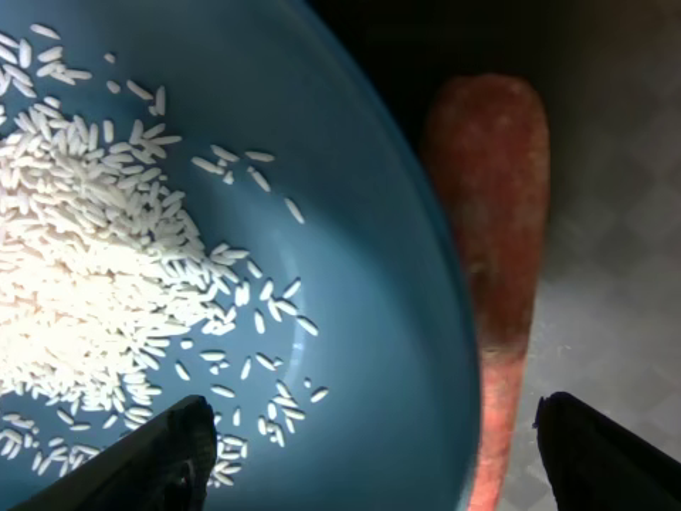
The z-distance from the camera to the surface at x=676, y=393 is 12.3 cm.
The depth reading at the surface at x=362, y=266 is 11.4 cm.
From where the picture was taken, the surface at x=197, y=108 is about 11.1 cm away.
